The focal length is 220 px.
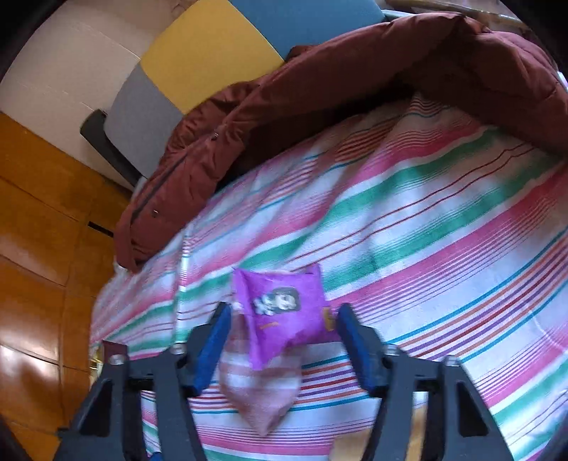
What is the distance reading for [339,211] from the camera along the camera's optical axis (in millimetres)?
152

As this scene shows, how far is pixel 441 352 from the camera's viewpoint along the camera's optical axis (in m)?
0.090

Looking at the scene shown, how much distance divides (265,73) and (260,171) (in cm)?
52.0

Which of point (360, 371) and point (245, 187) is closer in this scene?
point (360, 371)

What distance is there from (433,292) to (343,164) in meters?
0.124

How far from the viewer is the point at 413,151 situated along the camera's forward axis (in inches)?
5.22

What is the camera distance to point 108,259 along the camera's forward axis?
0.951 meters

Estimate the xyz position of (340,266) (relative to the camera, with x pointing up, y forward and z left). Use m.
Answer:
(-0.013, 0.143, -0.039)

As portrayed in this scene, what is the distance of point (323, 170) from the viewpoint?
181 mm

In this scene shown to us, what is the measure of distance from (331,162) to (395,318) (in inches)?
5.40

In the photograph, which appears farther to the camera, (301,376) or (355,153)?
(355,153)

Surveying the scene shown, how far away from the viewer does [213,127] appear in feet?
0.966

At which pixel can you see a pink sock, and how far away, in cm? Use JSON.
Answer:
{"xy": [263, 397], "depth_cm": 11.0}

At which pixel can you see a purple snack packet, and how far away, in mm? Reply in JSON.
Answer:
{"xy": [280, 305], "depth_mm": 109}

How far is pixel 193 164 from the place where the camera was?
0.228 metres

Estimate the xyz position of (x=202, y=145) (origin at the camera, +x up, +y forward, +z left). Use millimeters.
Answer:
(123, 227, 96)

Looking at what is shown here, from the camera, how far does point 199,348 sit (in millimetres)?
78

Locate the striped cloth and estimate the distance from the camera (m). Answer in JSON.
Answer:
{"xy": [426, 220], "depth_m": 0.121}

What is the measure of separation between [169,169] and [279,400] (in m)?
0.275
